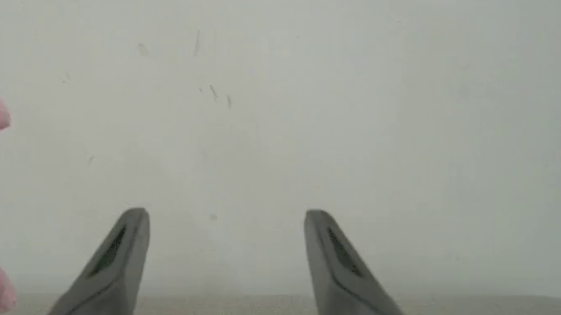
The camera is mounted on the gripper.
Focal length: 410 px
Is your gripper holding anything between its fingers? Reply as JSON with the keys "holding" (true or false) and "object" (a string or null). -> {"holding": false, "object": null}
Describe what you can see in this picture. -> Two grey gripper fingers stand apart in front of a pale, nearly blank surface with a few dark scuff marks, with bits of something pink at the left edge.
Compute the depth of the plain white wall at (x=363, y=37) in camera coordinates. Roughly is fine. -> 0.46 m.
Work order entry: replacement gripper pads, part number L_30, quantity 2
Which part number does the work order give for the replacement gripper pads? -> The part number is L_30.
Less than 0.2 m from the camera: is that where the spot at (x=4, y=79) is? (yes/no) -> No.
Tell me the distance from the viewpoint to the spot at (x=257, y=96). Roughly is fine. -> 0.48 m.
Tell me the distance from the viewpoint to the spot at (x=534, y=138). Roughly is fine. -> 0.51 m.
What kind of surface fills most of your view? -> A pale, scuffed, plain surface
